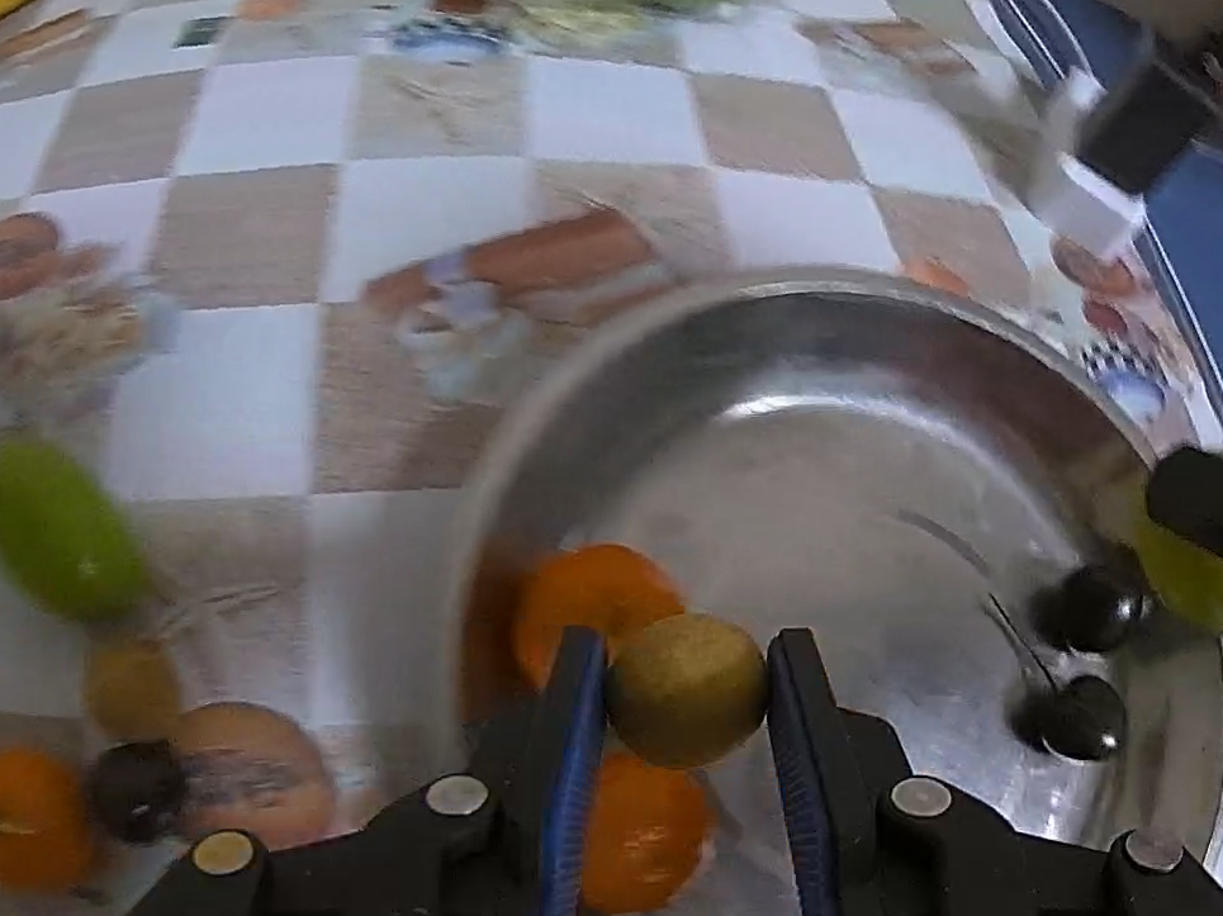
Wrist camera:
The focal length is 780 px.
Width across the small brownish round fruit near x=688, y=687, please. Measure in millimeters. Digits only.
25
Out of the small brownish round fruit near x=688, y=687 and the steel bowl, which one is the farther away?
steel bowl
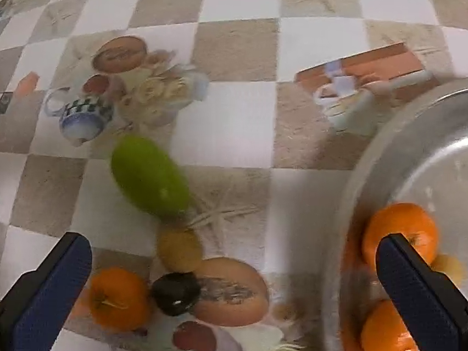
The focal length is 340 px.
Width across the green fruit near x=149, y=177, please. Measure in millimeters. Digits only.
34
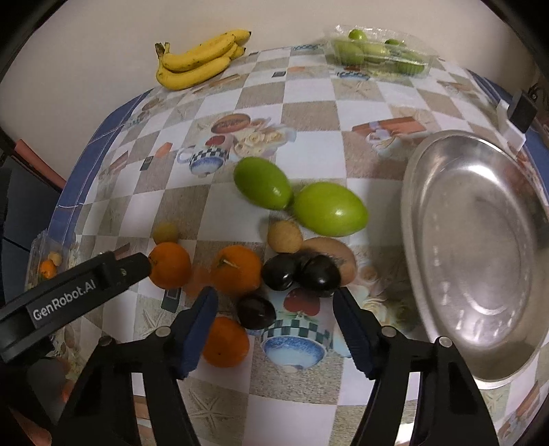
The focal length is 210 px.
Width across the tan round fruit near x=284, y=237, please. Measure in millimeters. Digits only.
25
